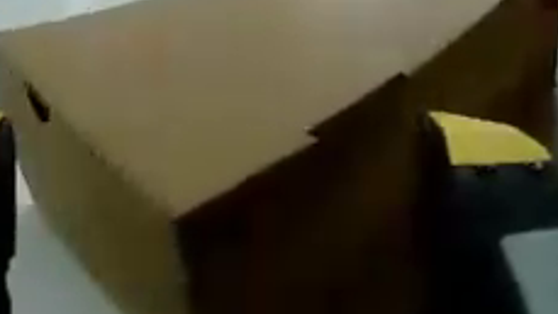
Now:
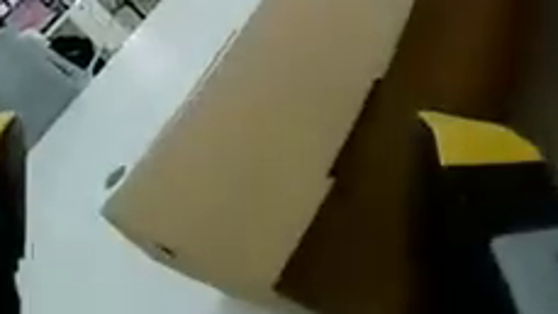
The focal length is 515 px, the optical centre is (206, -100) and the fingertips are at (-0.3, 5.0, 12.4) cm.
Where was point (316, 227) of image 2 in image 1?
[265, 178]
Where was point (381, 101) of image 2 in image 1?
[386, 101]
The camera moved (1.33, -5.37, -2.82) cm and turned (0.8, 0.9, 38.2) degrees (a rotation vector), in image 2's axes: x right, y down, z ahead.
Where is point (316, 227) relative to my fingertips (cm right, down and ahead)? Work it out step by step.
Match in image 1: (265, 178)
Lens distortion: too large to triangulate
Estimated depth ≈ 12.4 cm
Right of the camera ≈ 3.1 cm
Down from the camera ≈ 9.4 cm
Offset = (right, down, depth) - fingertips = (3.1, 9.4, 12.4) - (-0.3, 5.0, 12.4) = (3.4, 4.4, 0.0) cm
Would closing now pinch that exact spot? no
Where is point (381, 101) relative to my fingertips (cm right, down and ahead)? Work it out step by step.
Match in image 1: (386, 101)
Lens distortion: too large to triangulate
Estimated depth ≈ 15.7 cm
Right of the camera ≈ 5.9 cm
Down from the camera ≈ 6.8 cm
Offset = (right, down, depth) - fingertips = (5.9, 6.8, 15.7) - (-0.3, 5.0, 12.4) = (6.2, 1.8, 3.3) cm
Would closing now pinch that exact spot? no
